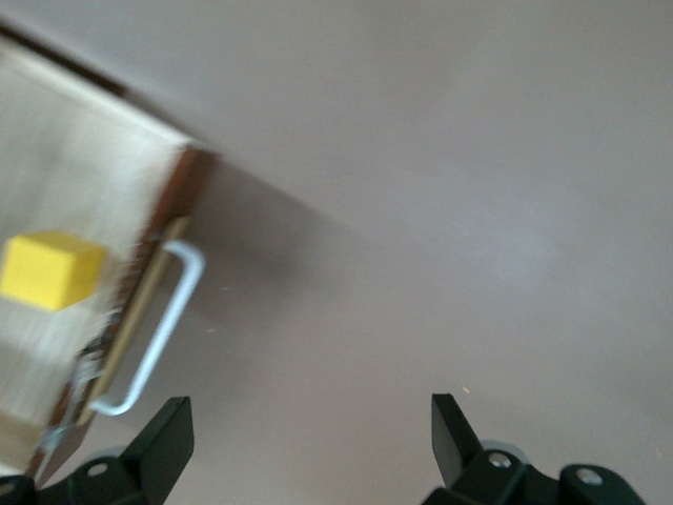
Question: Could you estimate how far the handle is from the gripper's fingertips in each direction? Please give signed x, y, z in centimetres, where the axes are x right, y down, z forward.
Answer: (-19.2, 7.2, 18.8)

